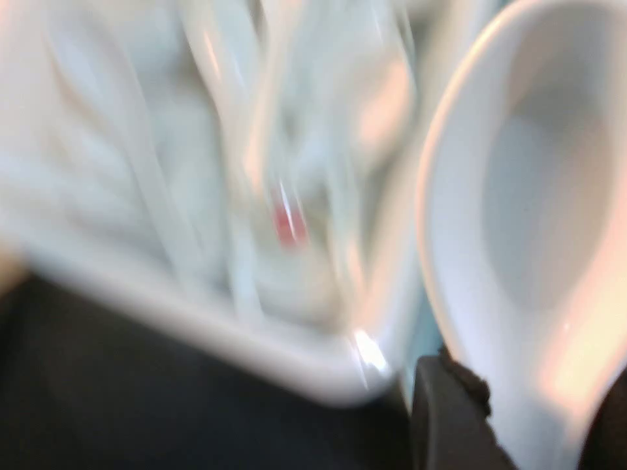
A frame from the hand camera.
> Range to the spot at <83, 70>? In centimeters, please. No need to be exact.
The distance from the camera to the spot at <83, 70> is 31 centimeters.
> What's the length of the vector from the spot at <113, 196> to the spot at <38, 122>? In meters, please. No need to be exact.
The spot at <113, 196> and the spot at <38, 122> are 0.06 meters apart.
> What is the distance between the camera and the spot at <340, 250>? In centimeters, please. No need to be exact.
The spot at <340, 250> is at a depth of 28 centimeters.
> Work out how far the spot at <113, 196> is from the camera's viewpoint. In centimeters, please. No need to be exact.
Seen from the camera, the spot at <113, 196> lies at a depth of 29 centimeters.
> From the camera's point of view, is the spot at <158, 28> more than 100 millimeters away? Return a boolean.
True
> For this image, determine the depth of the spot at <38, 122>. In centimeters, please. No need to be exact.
The spot at <38, 122> is at a depth of 30 centimeters.
